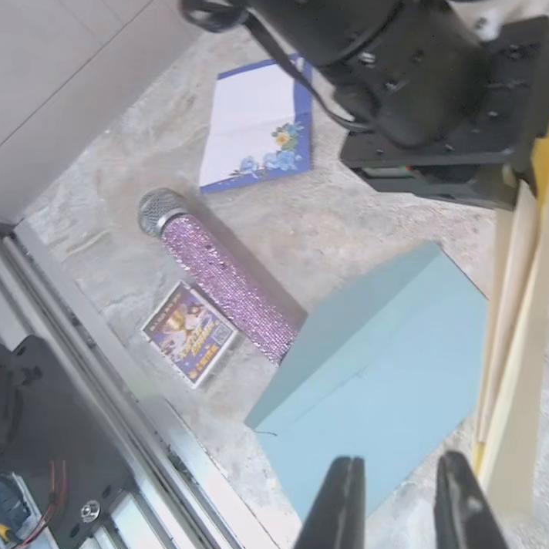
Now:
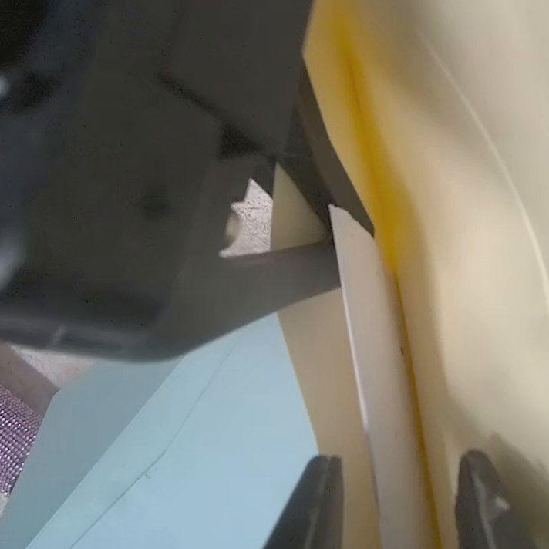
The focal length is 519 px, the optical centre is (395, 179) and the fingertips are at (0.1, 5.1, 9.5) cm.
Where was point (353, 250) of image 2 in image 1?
[524, 207]
